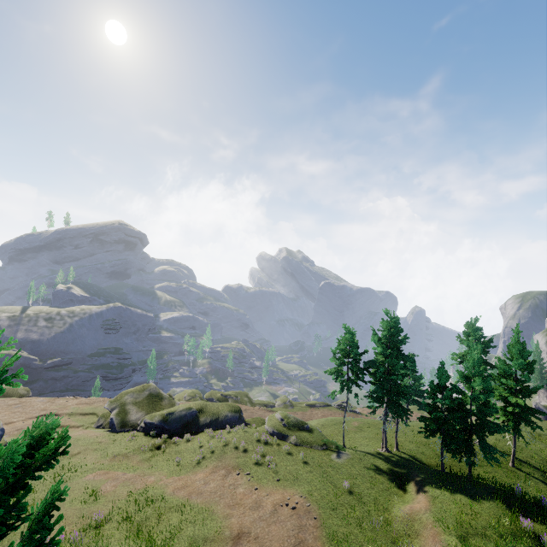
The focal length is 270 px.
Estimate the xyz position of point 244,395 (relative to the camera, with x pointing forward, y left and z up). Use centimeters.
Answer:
(6162, 645, -2744)

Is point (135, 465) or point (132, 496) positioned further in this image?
point (135, 465)

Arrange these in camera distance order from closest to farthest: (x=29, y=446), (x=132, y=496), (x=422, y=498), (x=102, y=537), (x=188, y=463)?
(x=29, y=446) → (x=102, y=537) → (x=422, y=498) → (x=132, y=496) → (x=188, y=463)

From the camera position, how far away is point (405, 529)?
1731 centimetres

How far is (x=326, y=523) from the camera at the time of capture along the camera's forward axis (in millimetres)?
17672

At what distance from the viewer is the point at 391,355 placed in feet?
88.0

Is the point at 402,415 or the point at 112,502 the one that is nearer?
the point at 112,502

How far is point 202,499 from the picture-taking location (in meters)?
20.4

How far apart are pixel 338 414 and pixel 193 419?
39966 mm

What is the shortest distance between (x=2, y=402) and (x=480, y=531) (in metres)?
68.0

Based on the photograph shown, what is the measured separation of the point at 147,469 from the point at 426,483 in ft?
78.6

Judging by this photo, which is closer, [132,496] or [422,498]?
[422,498]

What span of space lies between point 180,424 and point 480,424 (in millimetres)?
30169

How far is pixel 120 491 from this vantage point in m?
21.8

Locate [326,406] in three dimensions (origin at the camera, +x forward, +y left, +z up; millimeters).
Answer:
(64688, -12432, -31434)

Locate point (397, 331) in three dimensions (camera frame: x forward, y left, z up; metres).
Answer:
(27.06, -12.22, -5.71)

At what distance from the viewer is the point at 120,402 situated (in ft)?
123

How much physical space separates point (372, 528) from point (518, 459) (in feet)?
65.5

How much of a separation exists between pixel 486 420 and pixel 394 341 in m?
8.85

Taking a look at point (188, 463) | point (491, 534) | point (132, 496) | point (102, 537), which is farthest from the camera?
point (188, 463)

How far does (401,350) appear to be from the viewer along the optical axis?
1070 inches

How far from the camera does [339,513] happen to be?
60.9 feet

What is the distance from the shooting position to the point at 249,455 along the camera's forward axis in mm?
25266
